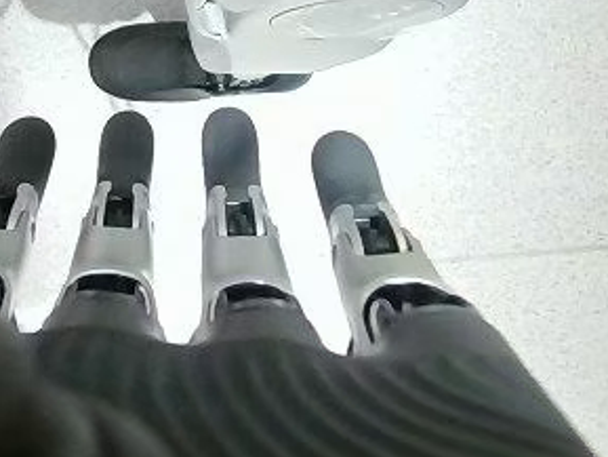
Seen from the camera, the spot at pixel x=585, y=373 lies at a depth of 64.2 cm.
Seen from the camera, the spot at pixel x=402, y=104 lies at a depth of 55.8 cm.
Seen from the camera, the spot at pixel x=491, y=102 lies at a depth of 57.6 cm.
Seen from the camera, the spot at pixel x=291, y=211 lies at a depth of 55.3 cm.
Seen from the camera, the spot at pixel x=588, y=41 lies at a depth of 58.3 cm.
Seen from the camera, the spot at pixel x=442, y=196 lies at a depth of 58.3 cm.
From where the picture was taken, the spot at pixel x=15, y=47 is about 45.3 cm away.
